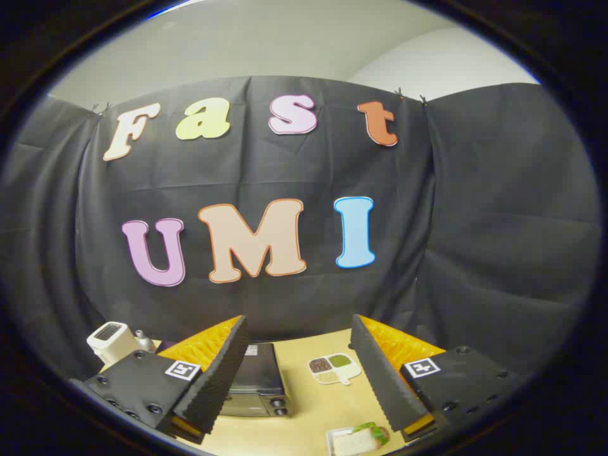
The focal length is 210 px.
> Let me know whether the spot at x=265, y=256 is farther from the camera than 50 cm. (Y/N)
Y
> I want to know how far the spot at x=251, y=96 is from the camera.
67.8 cm
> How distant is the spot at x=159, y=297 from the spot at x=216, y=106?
91.0 cm
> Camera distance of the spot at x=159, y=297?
63.6 cm
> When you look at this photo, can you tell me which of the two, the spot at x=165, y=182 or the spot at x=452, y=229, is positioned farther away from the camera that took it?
the spot at x=452, y=229
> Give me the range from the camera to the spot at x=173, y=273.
64.8 cm
